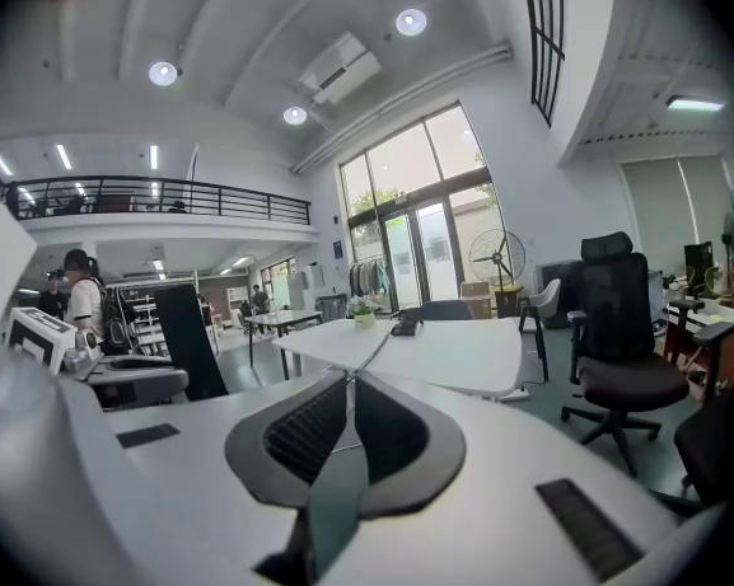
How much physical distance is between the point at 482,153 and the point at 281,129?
544.0cm

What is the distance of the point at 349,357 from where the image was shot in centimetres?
70.5

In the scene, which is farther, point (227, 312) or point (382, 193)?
point (227, 312)

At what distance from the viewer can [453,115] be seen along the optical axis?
9.799 ft

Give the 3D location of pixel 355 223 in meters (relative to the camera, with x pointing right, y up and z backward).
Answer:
(-0.293, 1.871, -4.922)

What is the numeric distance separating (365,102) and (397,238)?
3.599m

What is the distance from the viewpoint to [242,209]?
393.5cm

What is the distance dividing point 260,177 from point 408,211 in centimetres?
410.7

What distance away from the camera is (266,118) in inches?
145.77

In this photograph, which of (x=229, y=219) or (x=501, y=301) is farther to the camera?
(x=229, y=219)

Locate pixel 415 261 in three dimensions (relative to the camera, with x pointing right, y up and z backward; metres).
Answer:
(1.068, 0.690, -4.143)

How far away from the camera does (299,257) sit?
238.45 inches

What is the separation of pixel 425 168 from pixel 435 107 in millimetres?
1484

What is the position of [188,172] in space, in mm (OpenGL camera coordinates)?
(-4265, 2858, -2994)

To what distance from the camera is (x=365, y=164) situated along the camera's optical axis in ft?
14.842

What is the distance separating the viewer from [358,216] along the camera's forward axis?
4.827 meters

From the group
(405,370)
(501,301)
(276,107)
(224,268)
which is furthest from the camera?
(224,268)

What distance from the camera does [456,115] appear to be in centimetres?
295.6

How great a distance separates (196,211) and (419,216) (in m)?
5.045

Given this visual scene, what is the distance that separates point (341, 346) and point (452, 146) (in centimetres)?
444.1

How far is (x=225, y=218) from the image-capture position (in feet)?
11.093

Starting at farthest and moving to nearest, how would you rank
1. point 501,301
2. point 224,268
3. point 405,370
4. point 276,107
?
point 224,268 → point 276,107 → point 501,301 → point 405,370

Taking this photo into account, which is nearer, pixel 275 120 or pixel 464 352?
pixel 464 352
